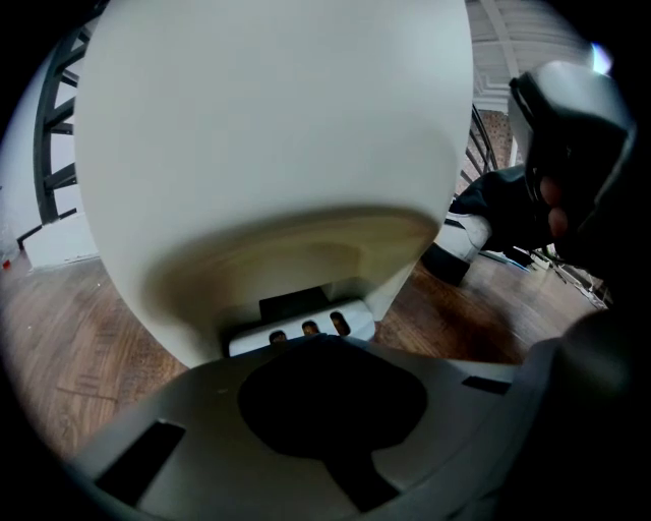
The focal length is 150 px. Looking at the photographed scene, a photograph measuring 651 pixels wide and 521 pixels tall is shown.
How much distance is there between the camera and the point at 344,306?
13.4 centimetres

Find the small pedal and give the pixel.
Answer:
[300,329]

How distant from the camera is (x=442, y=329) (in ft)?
0.626
